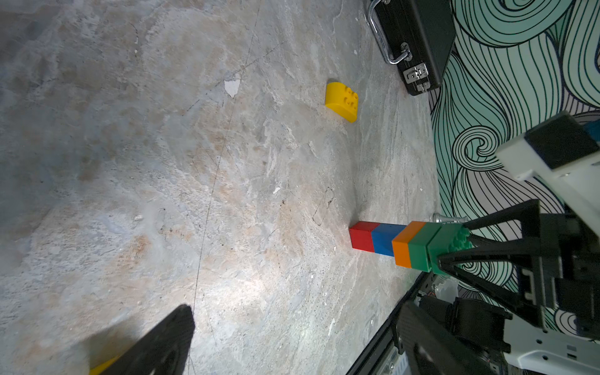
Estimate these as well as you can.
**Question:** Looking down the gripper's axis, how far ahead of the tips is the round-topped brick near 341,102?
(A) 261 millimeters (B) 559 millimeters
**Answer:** A

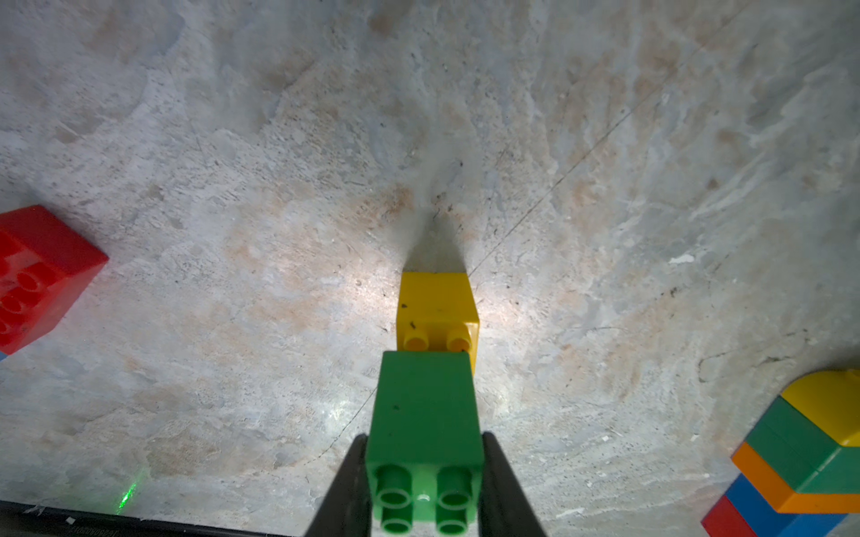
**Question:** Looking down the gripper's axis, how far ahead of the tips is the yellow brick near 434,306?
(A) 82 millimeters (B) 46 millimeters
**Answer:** B

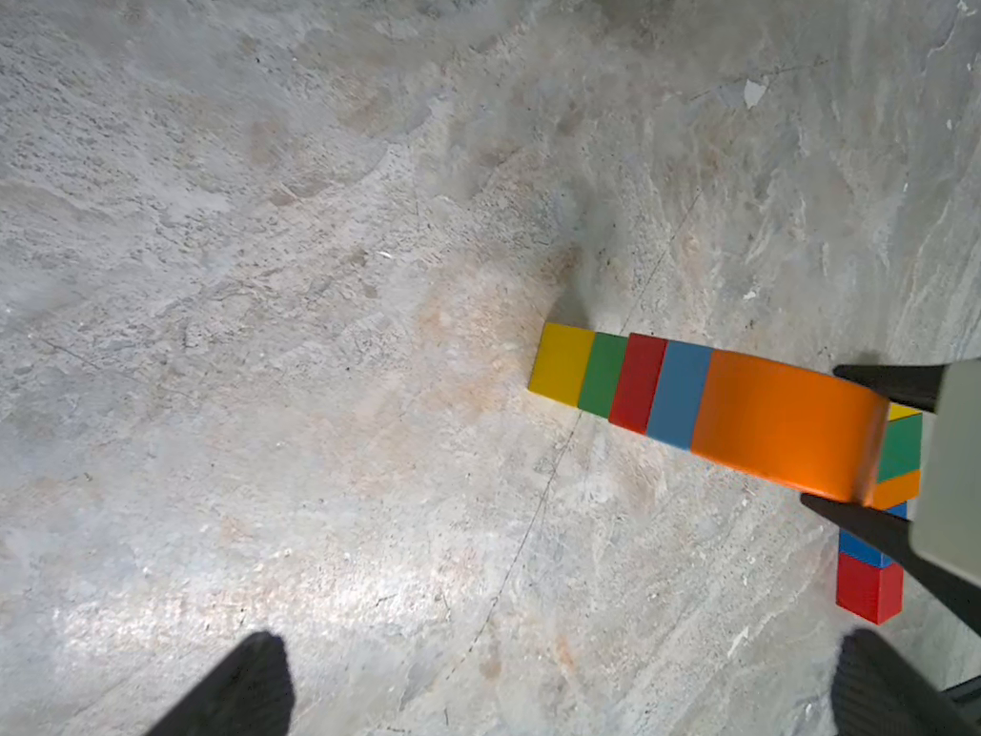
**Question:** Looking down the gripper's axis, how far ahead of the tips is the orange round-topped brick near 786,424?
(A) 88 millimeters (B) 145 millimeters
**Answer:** A

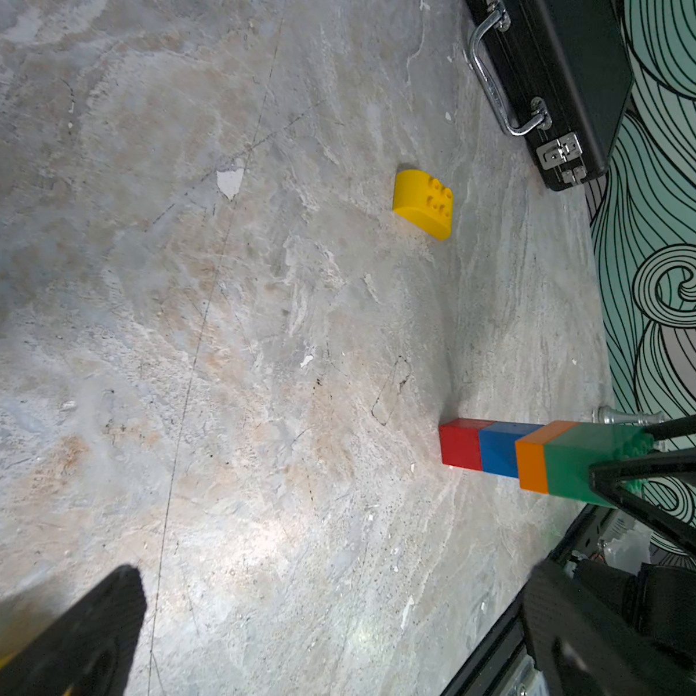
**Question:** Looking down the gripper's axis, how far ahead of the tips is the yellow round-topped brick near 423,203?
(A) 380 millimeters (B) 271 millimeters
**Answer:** B

